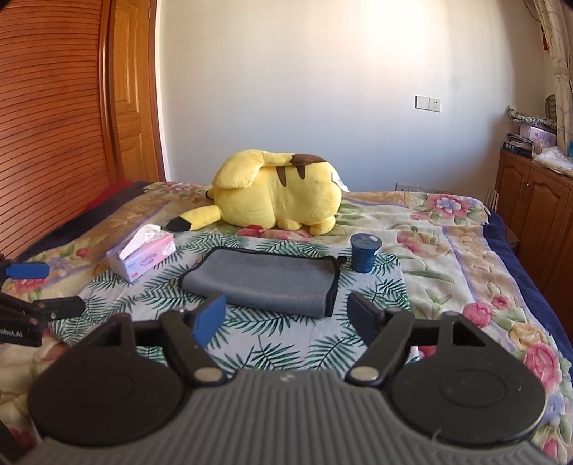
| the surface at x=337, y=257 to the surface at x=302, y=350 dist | 27.0 cm |
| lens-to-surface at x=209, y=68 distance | 155.8 cm |
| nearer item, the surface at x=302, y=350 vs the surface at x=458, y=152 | the surface at x=302, y=350 |
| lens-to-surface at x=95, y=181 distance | 84.2 cm |
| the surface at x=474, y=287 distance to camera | 50.9 cm |
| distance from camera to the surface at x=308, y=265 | 56.8 cm |
